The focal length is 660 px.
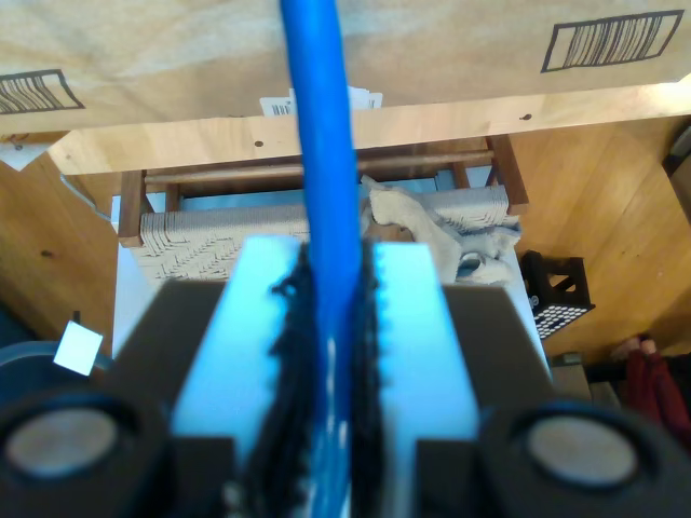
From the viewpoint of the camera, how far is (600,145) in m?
1.91

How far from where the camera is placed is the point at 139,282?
169.6cm

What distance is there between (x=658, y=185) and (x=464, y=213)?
40.10 inches

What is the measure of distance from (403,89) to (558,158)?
5.385ft

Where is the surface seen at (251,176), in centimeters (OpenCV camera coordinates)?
(-23.4, -18.3, 150.4)

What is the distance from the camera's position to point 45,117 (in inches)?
15.60

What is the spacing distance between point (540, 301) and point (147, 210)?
150.9cm

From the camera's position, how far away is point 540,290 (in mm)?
2397

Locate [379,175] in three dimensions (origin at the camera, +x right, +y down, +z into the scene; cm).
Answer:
(6.4, -20.0, 161.7)

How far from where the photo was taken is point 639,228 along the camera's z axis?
7.536 ft

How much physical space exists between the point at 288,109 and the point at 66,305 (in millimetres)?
2153

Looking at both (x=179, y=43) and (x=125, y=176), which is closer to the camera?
(x=179, y=43)

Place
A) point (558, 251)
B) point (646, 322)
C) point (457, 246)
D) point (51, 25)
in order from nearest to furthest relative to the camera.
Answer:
point (51, 25) → point (457, 246) → point (558, 251) → point (646, 322)

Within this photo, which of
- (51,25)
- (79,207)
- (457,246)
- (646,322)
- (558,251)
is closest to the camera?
(51,25)

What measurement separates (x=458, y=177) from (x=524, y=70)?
3.986 ft

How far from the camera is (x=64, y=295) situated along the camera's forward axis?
2256mm

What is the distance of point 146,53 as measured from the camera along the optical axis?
36.0 cm

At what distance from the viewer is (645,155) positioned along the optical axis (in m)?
1.97

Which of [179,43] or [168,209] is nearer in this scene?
[179,43]

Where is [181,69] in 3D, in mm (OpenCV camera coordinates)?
(-97, -105, 373)

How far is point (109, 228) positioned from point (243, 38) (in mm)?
1755

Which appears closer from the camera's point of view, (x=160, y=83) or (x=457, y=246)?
(x=160, y=83)

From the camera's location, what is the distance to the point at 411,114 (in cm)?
59.4
